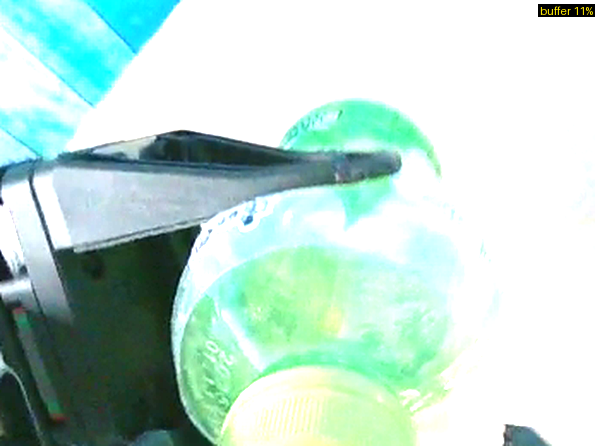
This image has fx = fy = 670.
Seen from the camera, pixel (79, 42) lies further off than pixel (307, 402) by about 65.7cm.
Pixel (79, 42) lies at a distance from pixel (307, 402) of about 73.3cm.
